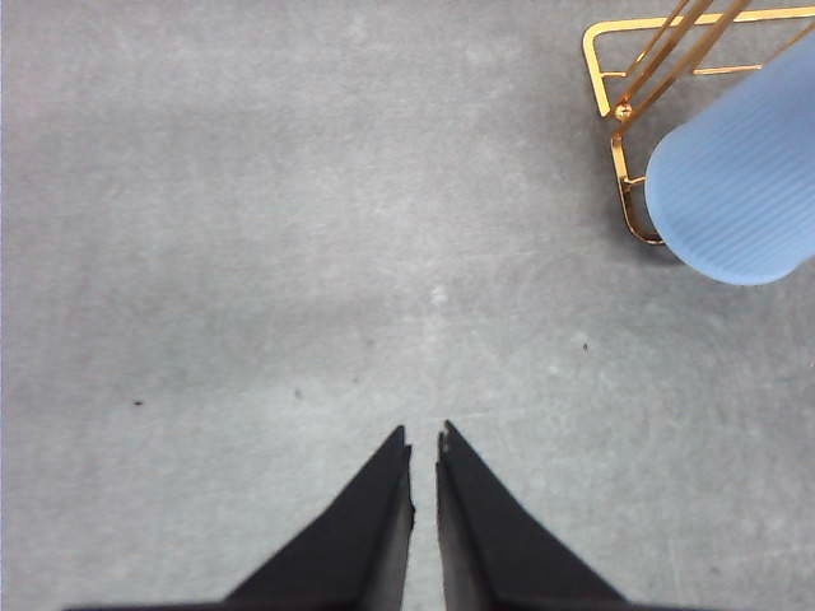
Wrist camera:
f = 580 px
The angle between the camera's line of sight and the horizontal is 78°.
